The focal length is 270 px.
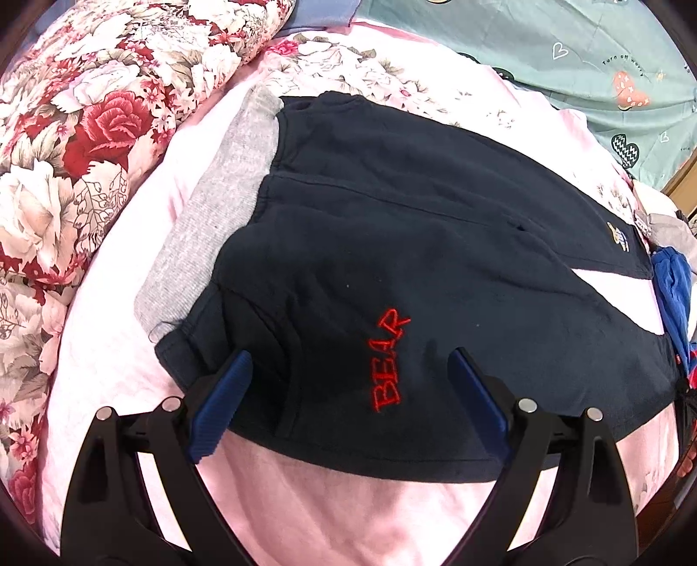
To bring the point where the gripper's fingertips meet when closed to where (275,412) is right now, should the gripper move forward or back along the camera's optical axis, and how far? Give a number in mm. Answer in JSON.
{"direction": "back", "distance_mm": 24}

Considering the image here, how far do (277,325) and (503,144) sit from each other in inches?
12.76

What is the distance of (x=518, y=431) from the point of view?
0.059m

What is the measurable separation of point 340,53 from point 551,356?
16.96 inches

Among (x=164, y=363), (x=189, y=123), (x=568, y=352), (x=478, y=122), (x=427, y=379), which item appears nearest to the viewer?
(x=164, y=363)

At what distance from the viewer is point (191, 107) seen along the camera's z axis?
0.602 ft

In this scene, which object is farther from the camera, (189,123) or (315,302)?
(189,123)

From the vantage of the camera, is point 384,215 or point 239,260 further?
point 384,215

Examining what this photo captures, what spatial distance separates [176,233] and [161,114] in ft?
0.418

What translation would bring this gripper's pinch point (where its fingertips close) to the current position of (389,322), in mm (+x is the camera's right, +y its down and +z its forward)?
(22, -11, 9)

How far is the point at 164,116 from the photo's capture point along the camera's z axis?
0.157 m

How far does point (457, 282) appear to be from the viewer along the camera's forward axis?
15.8 centimetres

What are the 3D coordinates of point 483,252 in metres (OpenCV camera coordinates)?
(0.095, -0.017, 0.171)

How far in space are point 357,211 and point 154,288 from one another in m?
0.128

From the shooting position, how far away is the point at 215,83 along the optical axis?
0.202m

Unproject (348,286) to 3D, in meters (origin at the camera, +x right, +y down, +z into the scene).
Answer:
(0.000, 0.005, 0.142)

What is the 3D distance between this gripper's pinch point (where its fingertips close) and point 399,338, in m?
0.028

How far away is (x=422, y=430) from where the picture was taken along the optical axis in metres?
0.111

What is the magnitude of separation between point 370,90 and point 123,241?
0.304 m

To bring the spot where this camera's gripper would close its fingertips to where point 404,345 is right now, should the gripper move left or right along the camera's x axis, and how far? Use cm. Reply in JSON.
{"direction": "right", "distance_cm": 3.0}

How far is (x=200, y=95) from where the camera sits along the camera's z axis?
18.7 cm

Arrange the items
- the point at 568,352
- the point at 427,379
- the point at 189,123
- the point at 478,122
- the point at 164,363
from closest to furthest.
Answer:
the point at 164,363 < the point at 427,379 < the point at 568,352 < the point at 189,123 < the point at 478,122

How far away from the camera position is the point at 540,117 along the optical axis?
0.350 meters

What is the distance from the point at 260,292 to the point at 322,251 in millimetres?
40

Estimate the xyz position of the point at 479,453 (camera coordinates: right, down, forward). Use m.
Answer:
(0.068, 0.091, 0.104)

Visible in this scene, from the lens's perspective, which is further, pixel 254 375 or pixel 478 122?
pixel 478 122

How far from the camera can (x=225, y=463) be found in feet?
0.322
